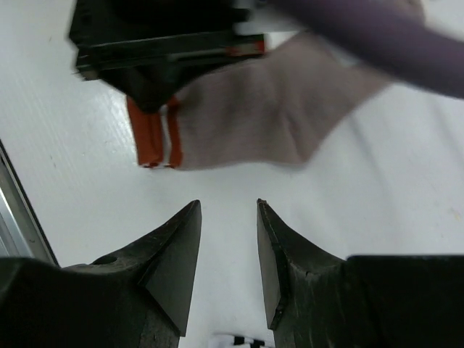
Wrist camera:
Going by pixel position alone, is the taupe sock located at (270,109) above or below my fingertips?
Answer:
In the photo, the taupe sock located at (270,109) is above the fingertips.
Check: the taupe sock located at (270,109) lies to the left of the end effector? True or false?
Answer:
false
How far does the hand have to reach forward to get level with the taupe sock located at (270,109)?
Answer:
122 millimetres or so.
